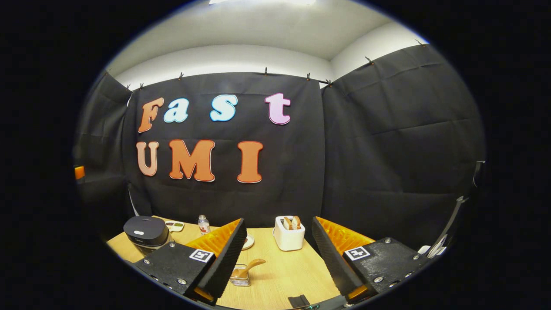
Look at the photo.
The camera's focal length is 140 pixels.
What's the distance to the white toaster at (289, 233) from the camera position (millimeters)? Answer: 546 mm
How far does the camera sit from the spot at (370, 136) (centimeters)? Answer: 69.8 cm
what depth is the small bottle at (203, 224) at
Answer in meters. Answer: 0.591 m
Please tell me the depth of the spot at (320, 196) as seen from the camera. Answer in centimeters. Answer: 98.8 cm
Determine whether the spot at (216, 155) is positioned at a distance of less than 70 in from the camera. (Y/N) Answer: Y
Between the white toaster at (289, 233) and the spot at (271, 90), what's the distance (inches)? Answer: 43.0 in
